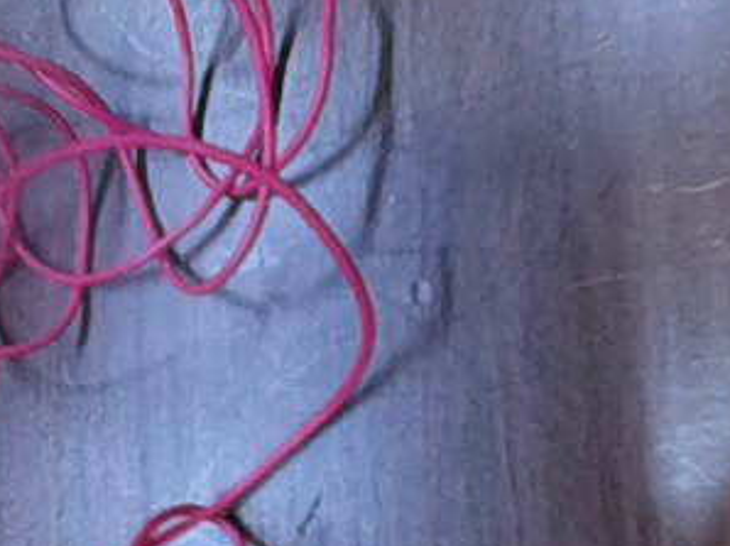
What's the camera depth reading for the spot at pixel (180, 153)? (in metres) Answer in a sentence.
It's 0.131 meters away.

Seen from the camera, which is farther off, the spot at pixel (684, 417) or the spot at pixel (67, 165)? Answer in a sentence.
The more distant is the spot at pixel (67, 165).

Using depth, how far is the spot at pixel (630, 113) from the spot at pixel (547, 153)? (in metres) Tell me briefly.
Roughly 0.014 meters in a straight line.

How far from the camera would you say the spot at pixel (547, 153) is? (in metres) Answer in a sentence.
The camera is 0.120 meters from the spot at pixel (547, 153).

Which has the lower depth value, the spot at pixel (104, 346) or the spot at pixel (657, 111)? Answer in a sentence.
I'd say the spot at pixel (657, 111).

Roughly how far is the spot at pixel (67, 165) from the spot at pixel (657, 111) in the actual scene? (in metres) Answer in a sentence.
I get 0.101 meters.

